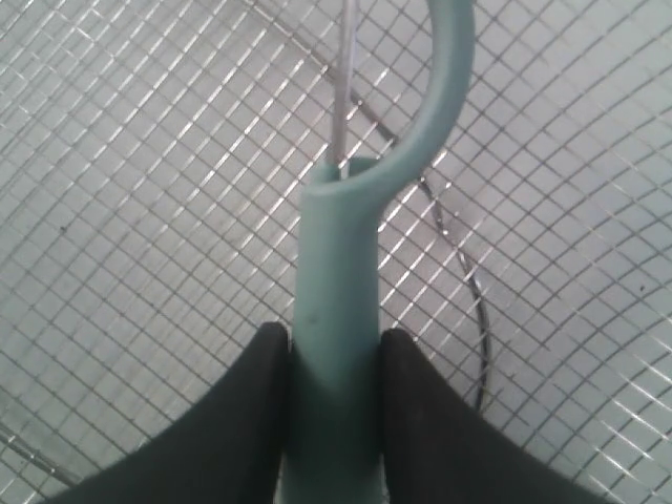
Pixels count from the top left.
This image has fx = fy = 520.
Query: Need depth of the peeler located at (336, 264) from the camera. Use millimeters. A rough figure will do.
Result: approx. 104 millimeters
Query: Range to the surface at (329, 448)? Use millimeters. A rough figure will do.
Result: approx. 101 millimeters
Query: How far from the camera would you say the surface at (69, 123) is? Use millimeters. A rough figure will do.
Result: approx. 260 millimeters
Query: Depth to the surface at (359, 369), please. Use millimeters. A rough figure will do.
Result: approx. 103 millimeters
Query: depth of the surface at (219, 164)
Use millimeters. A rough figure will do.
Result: approx. 262 millimeters
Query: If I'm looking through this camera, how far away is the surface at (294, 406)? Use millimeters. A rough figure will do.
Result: approx. 106 millimeters
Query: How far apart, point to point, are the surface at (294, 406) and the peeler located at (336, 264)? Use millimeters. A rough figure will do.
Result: approx. 31 millimeters
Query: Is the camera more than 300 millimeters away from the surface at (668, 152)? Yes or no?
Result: no
